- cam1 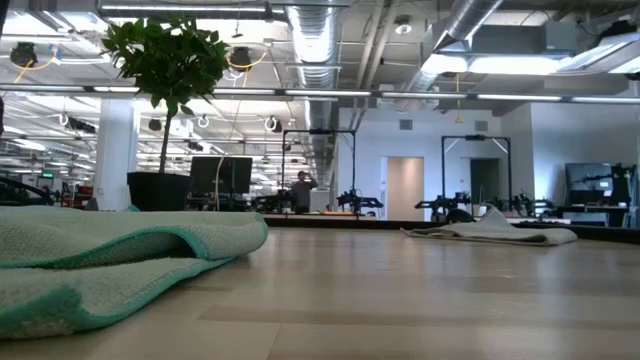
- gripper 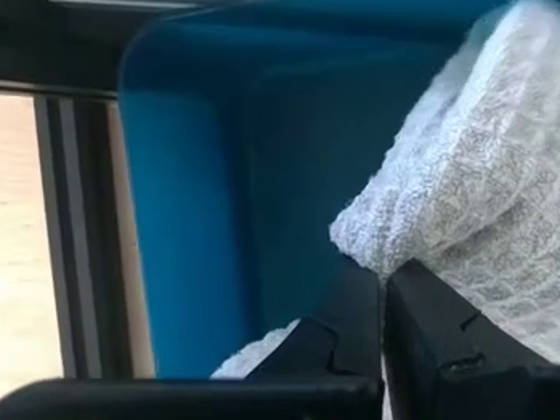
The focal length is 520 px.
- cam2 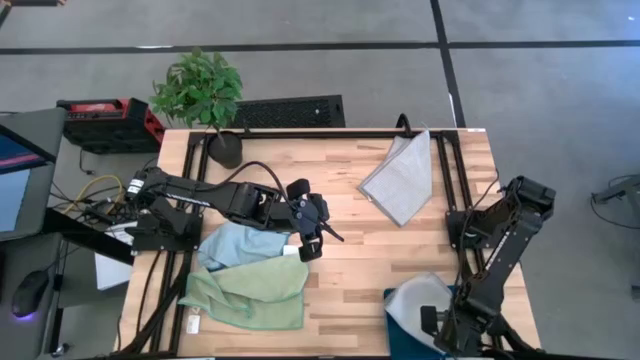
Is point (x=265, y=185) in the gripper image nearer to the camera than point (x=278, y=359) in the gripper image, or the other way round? Point (x=278, y=359) in the gripper image is nearer the lens.
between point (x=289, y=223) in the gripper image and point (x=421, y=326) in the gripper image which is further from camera It would be point (x=289, y=223) in the gripper image.
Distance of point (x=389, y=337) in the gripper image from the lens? Roughly 8.9 centimeters from the viewpoint.
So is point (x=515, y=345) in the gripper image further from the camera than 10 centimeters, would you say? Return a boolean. false
